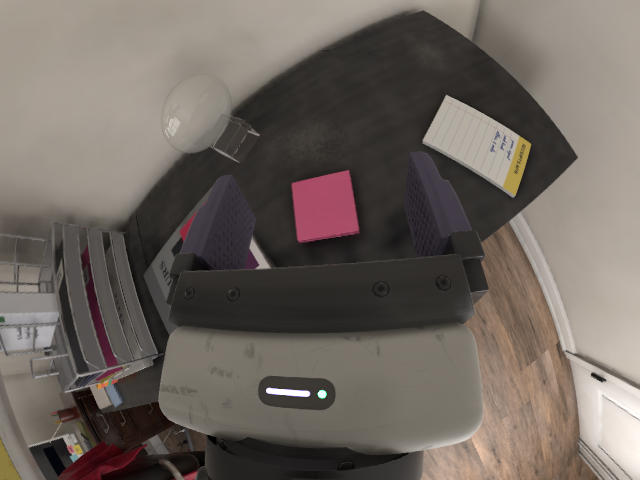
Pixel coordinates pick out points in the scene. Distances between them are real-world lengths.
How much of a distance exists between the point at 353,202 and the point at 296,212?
7.3 cm

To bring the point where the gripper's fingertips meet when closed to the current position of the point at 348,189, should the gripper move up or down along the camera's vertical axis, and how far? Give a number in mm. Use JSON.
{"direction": "up", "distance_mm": 33}

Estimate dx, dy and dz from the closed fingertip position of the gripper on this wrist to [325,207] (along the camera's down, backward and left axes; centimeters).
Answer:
(-1.1, -16.4, -0.5)

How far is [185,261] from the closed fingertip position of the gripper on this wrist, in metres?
0.078

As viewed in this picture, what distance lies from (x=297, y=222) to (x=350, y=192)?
7.5 cm

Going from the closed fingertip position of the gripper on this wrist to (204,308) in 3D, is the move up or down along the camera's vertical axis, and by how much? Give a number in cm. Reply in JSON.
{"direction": "down", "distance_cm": 5.0}

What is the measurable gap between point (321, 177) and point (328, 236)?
0.246 ft

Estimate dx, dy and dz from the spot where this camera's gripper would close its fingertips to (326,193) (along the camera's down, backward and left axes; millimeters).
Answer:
(-29, -165, -7)

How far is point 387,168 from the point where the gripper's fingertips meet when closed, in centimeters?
19.1

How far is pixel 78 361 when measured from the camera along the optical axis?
0.251 m

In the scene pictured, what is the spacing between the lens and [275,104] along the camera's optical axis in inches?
13.74

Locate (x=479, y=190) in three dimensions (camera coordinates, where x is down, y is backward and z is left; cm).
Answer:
(-6.2, -25.2, -19.9)

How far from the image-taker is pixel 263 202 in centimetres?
33.4

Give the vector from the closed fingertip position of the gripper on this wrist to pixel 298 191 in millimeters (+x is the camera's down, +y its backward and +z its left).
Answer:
(-34, -176, 29)

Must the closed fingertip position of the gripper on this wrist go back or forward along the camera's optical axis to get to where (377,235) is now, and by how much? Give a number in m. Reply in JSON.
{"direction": "forward", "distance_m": 0.156}

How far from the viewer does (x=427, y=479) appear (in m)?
0.769

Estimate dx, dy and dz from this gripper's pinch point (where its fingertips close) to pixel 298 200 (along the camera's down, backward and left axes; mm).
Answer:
(-22, -175, 29)

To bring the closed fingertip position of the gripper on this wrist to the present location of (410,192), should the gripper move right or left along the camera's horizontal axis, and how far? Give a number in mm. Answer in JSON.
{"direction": "right", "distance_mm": 44}

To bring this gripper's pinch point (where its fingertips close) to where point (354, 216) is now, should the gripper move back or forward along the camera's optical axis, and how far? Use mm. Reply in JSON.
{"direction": "forward", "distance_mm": 153}

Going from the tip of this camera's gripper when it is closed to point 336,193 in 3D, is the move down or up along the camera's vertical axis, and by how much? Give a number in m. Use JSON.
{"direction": "up", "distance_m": 0.028}
